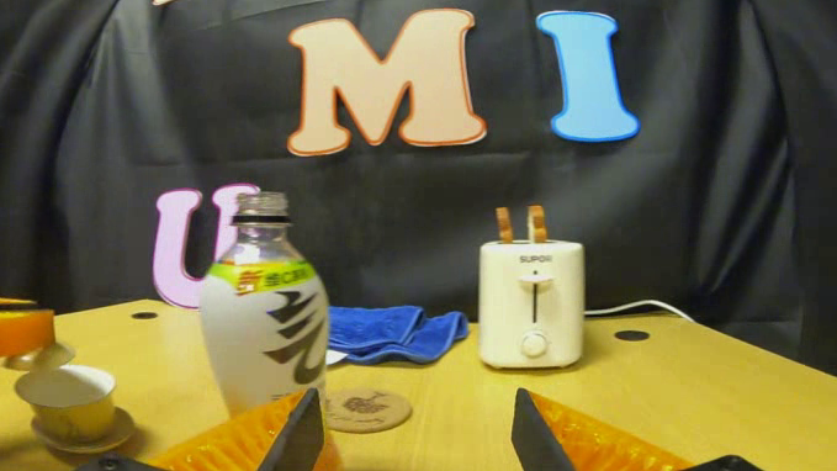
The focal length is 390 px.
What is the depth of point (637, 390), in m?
0.320
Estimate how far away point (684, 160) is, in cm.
59.7
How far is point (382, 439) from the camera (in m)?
0.267
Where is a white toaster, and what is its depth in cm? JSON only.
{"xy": [531, 303], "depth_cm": 41.1}
